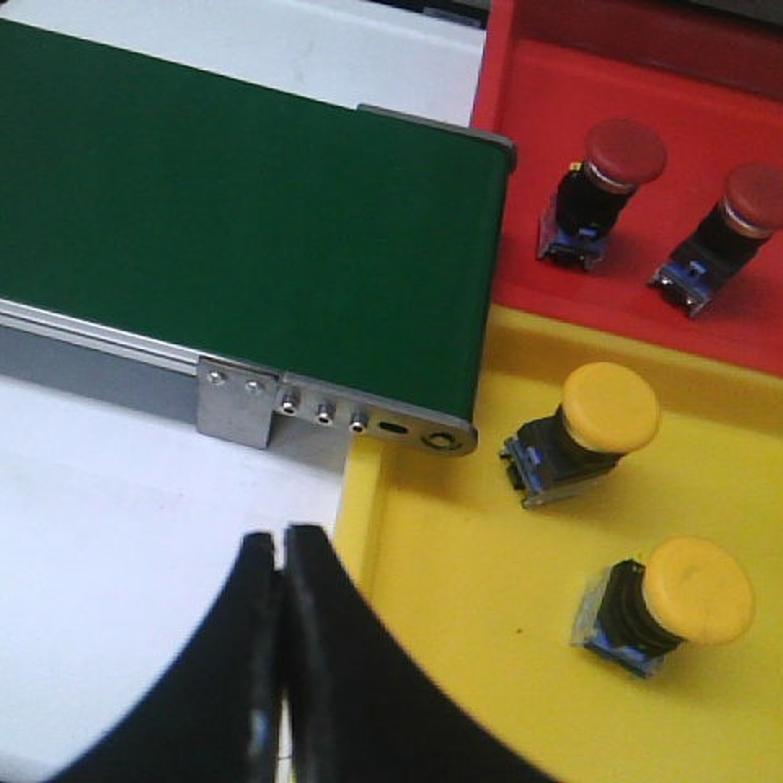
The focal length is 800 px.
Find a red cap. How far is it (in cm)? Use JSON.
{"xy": [627, 150], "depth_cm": 37.1}
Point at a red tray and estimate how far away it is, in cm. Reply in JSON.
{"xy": [716, 82], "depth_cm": 51.3}
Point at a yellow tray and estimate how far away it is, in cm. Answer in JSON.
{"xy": [473, 578], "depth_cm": 34.6}
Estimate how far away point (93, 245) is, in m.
0.331
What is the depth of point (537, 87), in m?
0.499
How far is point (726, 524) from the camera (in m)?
0.368
